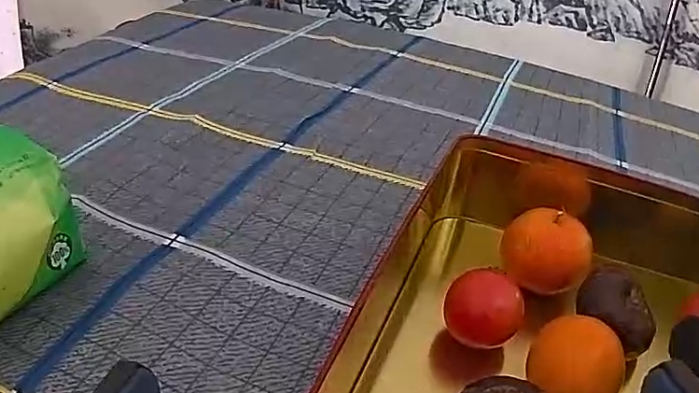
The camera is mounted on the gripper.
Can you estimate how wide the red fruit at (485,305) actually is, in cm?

3.1 cm

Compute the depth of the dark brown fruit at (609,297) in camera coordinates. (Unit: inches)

8.4 in

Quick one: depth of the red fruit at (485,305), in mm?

206 mm

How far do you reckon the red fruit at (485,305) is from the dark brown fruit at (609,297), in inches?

2.0 in

